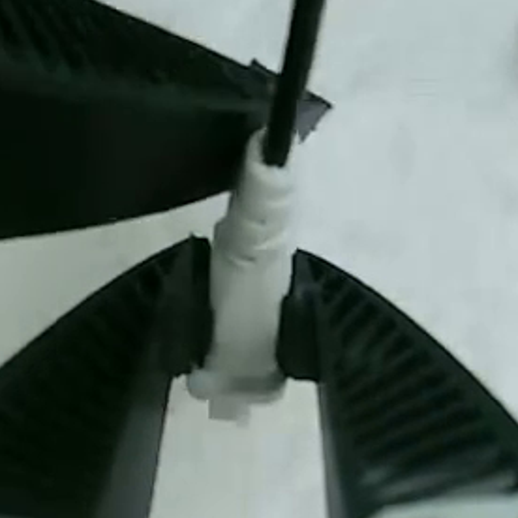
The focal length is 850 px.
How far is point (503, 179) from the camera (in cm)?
24.0
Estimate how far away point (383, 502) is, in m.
0.08
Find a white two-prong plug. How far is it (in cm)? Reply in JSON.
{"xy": [244, 319], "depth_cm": 12.4}
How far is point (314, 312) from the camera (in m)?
0.12
